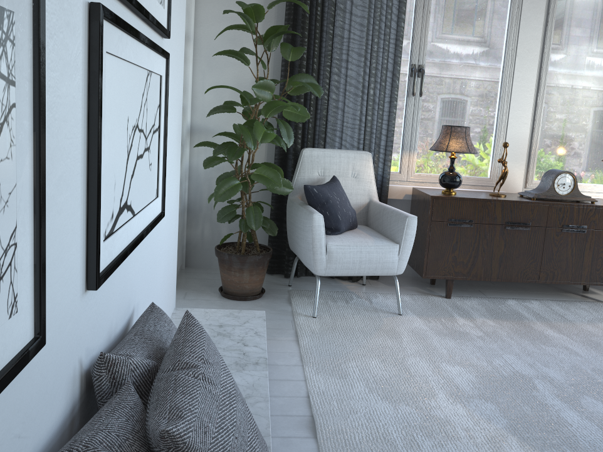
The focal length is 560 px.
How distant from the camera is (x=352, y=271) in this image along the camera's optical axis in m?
2.82

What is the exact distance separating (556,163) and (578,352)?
1521mm

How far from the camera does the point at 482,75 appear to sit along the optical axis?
3.51m

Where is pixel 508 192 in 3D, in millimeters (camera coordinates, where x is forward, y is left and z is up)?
(3653, -1366, 224)

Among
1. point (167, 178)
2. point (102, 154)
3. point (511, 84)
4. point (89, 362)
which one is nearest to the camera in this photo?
point (102, 154)

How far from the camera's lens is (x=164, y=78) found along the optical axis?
1678 mm

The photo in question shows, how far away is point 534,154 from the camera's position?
142 inches

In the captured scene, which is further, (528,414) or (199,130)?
(199,130)

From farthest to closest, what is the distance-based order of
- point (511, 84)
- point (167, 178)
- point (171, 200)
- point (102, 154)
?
point (511, 84), point (171, 200), point (167, 178), point (102, 154)

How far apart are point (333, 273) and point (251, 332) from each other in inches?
29.2

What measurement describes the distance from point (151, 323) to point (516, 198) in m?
2.51

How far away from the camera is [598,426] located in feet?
6.33

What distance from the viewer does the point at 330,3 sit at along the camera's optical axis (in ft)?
10.5

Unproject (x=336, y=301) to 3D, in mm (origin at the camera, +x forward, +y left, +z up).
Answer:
(3087, -196, -415)

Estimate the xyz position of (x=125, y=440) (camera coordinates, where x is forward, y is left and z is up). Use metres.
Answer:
(0.91, 0.28, -0.34)

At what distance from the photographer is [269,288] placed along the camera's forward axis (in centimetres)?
325

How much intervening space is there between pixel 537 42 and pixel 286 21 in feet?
5.29

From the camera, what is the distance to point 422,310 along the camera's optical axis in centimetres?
304

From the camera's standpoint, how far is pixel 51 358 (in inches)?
35.2

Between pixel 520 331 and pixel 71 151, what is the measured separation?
249cm

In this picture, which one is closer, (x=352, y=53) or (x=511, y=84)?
(x=352, y=53)

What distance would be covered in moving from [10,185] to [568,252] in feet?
10.5

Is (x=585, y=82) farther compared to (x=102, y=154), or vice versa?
(x=585, y=82)
